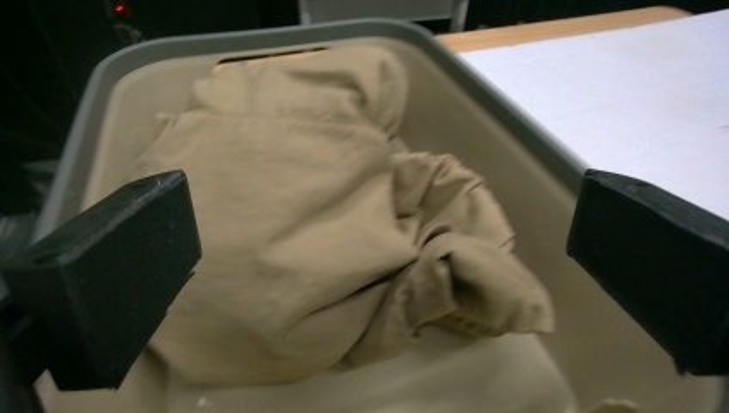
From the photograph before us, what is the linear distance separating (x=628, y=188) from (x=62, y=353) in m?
0.105

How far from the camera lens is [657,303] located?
0.233 feet

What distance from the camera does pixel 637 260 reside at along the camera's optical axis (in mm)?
74

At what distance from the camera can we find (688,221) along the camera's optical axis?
2.61 inches

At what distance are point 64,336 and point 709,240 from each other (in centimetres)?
10.2

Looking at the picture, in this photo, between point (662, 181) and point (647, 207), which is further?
point (662, 181)

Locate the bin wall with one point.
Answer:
[506,129]

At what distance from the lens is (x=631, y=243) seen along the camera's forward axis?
0.245 feet

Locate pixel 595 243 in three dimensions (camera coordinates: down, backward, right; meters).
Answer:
(0.009, -0.083, 0.053)

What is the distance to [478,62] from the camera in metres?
0.452

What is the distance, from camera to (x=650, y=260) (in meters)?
0.071

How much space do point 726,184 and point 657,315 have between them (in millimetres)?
316

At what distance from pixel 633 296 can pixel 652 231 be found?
15 mm

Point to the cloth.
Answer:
[317, 233]

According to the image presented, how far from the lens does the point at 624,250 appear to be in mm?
76

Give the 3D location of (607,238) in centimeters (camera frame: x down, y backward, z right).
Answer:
(0.7, -8.0, 5.3)

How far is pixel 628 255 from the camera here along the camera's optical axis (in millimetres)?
76
